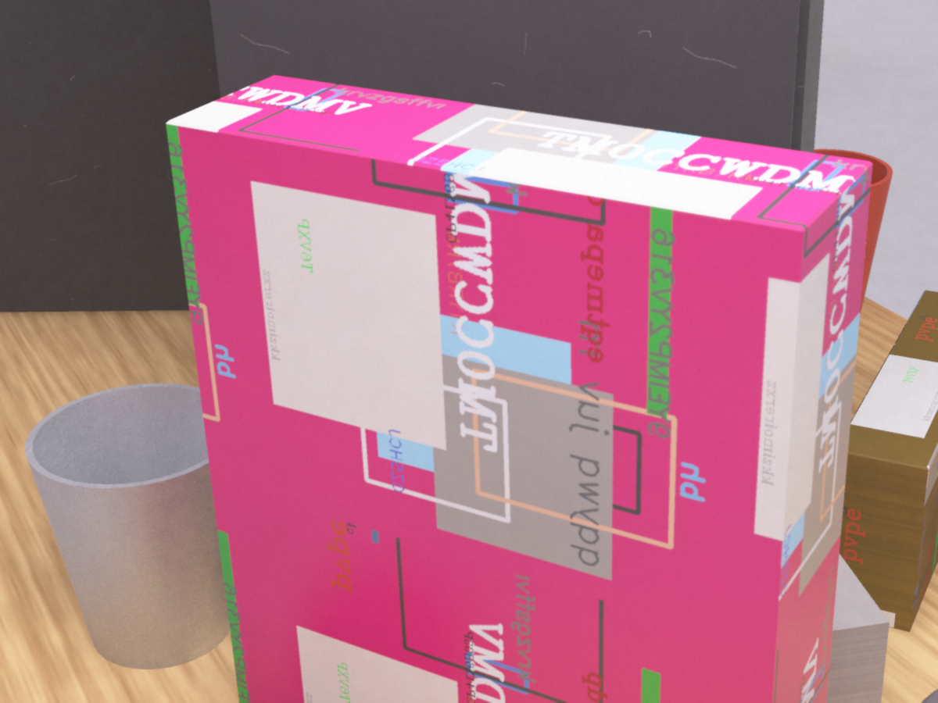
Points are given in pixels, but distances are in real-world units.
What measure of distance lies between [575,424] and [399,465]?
0.070 m

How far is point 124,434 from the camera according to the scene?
691 millimetres

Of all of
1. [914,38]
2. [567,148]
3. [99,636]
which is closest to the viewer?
[567,148]

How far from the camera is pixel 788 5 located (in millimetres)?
535

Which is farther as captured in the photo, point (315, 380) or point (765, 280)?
point (315, 380)

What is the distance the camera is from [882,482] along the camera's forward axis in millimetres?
645

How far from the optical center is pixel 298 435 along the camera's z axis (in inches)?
20.07

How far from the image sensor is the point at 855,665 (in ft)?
1.920

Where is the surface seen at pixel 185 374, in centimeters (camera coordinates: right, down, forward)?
(-16.9, 1.4, 91.8)

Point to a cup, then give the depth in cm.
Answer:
(136, 529), 62.2 cm

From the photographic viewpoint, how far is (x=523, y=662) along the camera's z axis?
498 millimetres

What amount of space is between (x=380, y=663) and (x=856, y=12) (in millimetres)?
3883

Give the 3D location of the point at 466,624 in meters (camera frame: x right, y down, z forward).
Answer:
(-0.001, 0.089, 0.505)

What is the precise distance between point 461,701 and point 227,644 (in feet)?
0.623

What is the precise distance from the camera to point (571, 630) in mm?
482

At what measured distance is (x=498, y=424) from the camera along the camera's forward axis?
46.3cm

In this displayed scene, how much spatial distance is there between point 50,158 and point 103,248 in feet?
0.214
